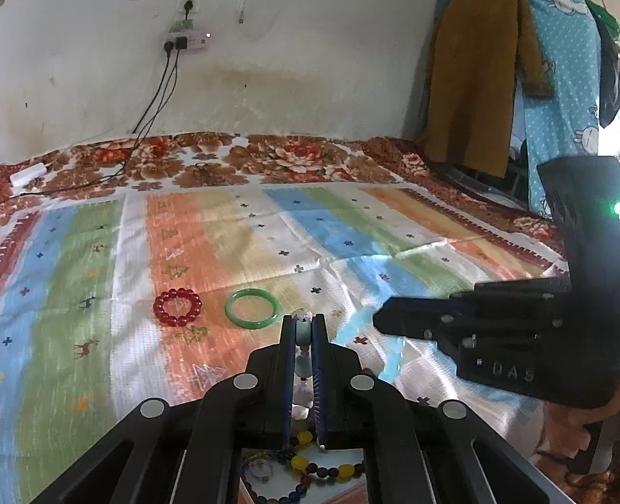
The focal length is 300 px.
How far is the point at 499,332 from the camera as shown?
11.5 centimetres

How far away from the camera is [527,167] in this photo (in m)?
0.897

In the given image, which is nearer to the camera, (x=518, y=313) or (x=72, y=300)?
(x=518, y=313)

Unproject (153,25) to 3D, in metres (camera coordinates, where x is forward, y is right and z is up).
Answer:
(0.710, -0.540, 0.795)

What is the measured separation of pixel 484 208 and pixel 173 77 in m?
1.244

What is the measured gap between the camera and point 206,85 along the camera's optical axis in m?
0.929

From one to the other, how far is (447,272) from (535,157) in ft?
2.555

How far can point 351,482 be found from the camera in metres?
0.199

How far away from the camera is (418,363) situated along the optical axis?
328mm

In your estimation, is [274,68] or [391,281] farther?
[274,68]

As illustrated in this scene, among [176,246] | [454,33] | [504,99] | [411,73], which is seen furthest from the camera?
[411,73]

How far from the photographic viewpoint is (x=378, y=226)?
72.7 centimetres

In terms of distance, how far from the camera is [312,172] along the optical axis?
3.386 feet

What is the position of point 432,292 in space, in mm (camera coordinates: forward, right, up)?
(493, 216, -70)

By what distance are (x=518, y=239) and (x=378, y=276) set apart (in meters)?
0.603

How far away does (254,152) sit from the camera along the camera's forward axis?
3.336 ft

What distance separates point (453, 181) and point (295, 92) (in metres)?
0.758

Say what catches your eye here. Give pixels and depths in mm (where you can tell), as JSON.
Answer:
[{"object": "floral sheet", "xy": [288, 155], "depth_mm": 1052}, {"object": "striped cloth", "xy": [55, 321], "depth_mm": 283}, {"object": "yellow-and-dark bead string", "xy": [312, 466]}, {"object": "red bead bracelet", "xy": [177, 306]}, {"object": "green bangle", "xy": [252, 309]}, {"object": "white tray", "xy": [336, 491]}]
